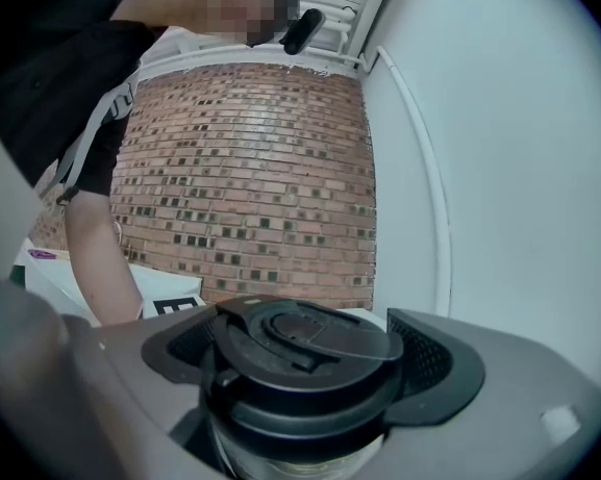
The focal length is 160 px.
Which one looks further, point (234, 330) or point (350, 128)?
point (350, 128)

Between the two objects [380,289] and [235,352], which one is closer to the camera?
[235,352]

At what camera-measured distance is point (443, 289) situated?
35.2cm

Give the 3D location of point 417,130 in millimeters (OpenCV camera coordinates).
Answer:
(451, -421, 444)

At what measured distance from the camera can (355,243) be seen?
75.8cm

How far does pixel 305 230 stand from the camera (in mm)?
734

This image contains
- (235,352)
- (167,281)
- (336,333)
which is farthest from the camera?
(167,281)

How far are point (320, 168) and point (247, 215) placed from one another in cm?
44.3

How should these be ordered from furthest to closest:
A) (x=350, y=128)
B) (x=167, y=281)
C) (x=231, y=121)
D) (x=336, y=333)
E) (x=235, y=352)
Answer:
(x=350, y=128), (x=231, y=121), (x=167, y=281), (x=336, y=333), (x=235, y=352)

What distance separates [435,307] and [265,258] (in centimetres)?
66.9

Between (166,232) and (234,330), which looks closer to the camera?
(234,330)

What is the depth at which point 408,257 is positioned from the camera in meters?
0.537

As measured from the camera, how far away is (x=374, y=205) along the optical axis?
79.2 centimetres

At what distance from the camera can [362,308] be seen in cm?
73.2

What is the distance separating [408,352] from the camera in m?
0.066

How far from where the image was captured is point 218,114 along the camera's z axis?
0.738m

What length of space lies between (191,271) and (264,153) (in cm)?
68.7

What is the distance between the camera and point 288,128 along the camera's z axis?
0.777 metres

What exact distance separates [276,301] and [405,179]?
2.353 ft

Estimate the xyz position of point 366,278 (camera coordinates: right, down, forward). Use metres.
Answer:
(0.330, 0.196, 0.749)

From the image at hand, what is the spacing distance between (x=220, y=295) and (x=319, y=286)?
1.505 feet

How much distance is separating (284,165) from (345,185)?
1.091 feet

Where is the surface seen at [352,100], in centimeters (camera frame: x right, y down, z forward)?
(37.2, -100.4, 86.7)
